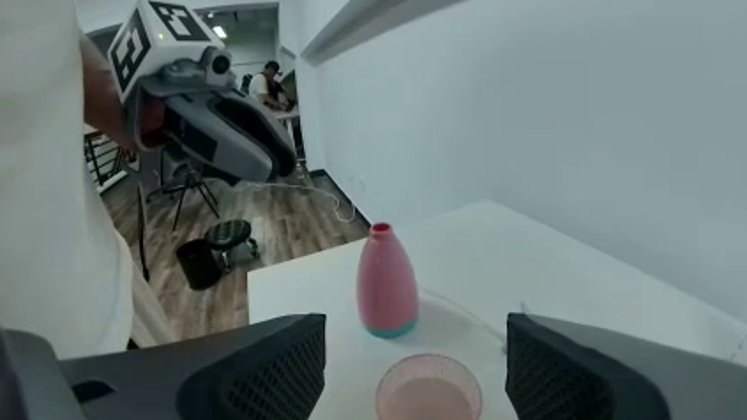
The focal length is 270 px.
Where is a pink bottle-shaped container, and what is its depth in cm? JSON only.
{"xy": [385, 283], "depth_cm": 30.5}
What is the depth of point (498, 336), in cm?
32.1
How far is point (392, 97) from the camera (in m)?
1.271
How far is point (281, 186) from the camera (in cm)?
315.9
